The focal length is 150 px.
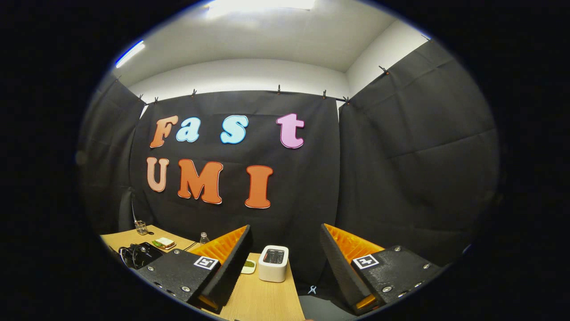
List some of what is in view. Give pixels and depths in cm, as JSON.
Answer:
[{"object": "toaster", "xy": [272, 263], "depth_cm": 43.9}]

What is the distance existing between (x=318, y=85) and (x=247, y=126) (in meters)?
1.432

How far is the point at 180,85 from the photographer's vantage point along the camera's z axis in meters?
1.426

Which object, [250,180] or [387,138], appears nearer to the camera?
[387,138]

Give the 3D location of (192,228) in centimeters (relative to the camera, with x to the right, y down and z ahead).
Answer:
(-65.6, 51.7, 73.6)

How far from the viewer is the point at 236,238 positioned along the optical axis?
11.7cm

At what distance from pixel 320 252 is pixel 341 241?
871mm

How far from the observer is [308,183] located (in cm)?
82.8

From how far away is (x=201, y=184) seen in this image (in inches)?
30.93

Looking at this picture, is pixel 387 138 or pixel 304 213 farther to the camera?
pixel 304 213

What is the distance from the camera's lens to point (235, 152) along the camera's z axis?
832mm

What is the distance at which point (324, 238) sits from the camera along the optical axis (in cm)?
12.7

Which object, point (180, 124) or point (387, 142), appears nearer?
point (387, 142)

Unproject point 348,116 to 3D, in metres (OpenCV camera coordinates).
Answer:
(0.460, -0.390, 0.911)

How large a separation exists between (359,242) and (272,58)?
2.580 m

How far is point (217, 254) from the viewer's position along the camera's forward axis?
8.1 centimetres

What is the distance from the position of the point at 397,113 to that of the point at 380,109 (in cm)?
13.7

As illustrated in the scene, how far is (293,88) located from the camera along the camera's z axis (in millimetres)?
1616
